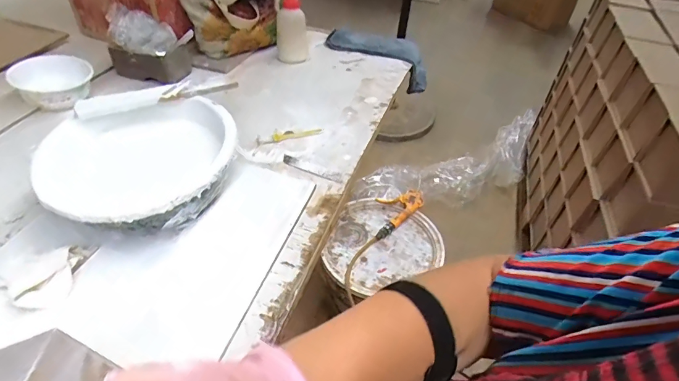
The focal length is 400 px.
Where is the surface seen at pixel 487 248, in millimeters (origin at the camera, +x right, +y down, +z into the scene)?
(523, 205, 1400)

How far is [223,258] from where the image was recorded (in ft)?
1.516

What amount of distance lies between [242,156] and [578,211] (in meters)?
0.898

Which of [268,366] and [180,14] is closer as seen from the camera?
[268,366]

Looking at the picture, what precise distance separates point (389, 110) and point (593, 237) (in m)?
0.917

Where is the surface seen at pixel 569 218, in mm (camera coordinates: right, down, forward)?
(615, 75, 1063)

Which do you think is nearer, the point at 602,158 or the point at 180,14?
the point at 180,14

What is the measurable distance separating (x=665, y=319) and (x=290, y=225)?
0.374 metres

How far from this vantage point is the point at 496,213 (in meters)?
1.458

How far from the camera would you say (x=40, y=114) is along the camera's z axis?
0.635 metres

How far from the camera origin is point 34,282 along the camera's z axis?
0.406m

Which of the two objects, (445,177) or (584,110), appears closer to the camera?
(584,110)

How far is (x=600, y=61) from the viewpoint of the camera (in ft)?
3.600

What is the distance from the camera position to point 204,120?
1.770 ft

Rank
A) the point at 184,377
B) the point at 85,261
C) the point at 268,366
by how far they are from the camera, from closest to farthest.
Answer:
the point at 184,377
the point at 268,366
the point at 85,261

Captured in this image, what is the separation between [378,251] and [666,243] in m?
0.763

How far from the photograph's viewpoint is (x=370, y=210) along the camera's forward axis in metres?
1.050

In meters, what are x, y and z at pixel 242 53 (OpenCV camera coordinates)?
(-0.197, -0.280, 0.811)

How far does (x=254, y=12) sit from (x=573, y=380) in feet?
2.618

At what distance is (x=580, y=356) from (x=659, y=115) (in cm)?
91.4

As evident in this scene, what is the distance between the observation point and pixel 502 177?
1531 mm

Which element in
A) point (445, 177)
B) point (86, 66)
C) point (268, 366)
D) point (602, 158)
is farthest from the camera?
point (445, 177)

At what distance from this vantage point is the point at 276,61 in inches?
31.57
